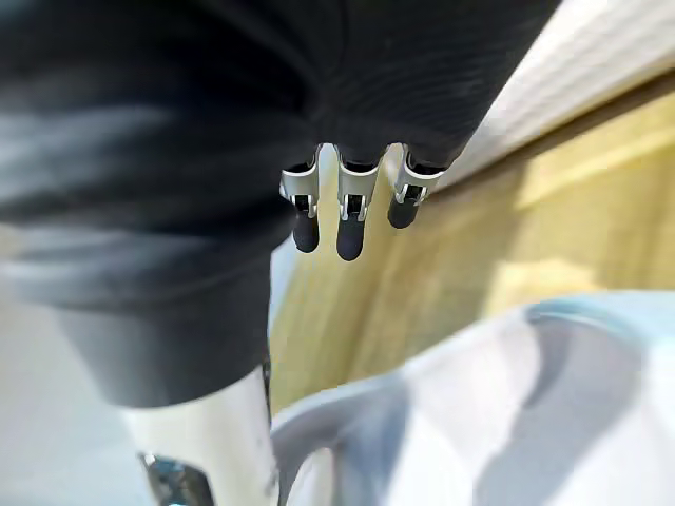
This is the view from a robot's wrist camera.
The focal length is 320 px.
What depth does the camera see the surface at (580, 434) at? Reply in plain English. Measured from the camera, the surface at (580, 434) is 8.2 cm away.
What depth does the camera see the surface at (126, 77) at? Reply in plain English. Measured from the camera, the surface at (126, 77) is 3.6 cm away.
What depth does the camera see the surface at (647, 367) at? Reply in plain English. Measured from the camera, the surface at (647, 367) is 7.3 cm away.
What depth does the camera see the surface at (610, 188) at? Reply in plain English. Measured from the camera, the surface at (610, 188) is 9.7 cm away.
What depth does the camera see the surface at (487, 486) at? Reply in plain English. Measured from the camera, the surface at (487, 486) is 10.1 cm away.
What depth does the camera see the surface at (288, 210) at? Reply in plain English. Measured from the camera, the surface at (288, 210) is 5.8 cm away.
